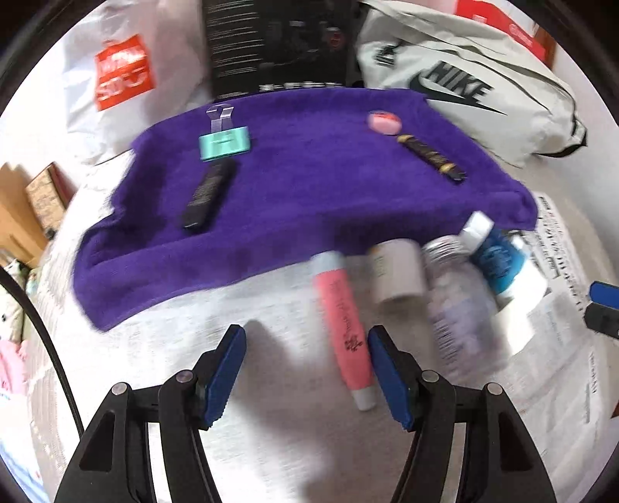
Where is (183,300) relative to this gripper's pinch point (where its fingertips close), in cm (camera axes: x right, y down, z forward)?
(-7.4, -1.5, 0.0)

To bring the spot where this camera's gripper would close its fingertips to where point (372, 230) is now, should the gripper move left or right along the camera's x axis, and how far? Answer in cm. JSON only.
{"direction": "right", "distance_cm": 3.6}

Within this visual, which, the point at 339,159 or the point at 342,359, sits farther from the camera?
the point at 339,159

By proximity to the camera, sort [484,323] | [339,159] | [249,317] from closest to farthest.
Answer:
[484,323] → [249,317] → [339,159]

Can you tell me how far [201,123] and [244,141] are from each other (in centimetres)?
7.4

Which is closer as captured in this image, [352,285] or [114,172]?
[352,285]

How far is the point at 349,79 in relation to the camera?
282mm

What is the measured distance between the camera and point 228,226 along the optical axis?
153 millimetres

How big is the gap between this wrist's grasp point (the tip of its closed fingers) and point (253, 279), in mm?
42

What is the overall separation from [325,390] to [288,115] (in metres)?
0.266

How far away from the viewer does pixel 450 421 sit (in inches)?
1.96

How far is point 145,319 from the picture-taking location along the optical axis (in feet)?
0.406

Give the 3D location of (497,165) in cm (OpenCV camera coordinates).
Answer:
(18.0, -9.7, 15.4)

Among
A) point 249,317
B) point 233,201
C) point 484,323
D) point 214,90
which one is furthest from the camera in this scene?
point 214,90

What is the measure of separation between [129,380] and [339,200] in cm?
18.5

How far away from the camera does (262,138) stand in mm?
211

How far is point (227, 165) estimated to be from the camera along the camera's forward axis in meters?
0.174

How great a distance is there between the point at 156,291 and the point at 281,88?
0.332 metres

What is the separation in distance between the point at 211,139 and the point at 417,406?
24.4 centimetres

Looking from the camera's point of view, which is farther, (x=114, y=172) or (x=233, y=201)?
(x=114, y=172)

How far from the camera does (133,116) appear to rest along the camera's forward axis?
19.7cm

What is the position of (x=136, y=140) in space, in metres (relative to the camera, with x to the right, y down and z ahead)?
(-0.190, -0.143, 0.187)

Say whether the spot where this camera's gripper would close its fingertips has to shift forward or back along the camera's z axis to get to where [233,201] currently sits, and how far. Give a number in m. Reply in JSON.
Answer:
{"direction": "forward", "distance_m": 0.035}

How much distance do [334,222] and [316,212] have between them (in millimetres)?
10

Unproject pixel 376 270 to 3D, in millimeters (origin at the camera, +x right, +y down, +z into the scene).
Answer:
(36, 1, 118)

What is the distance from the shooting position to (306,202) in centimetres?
16.3

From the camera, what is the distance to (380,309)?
0.396 feet
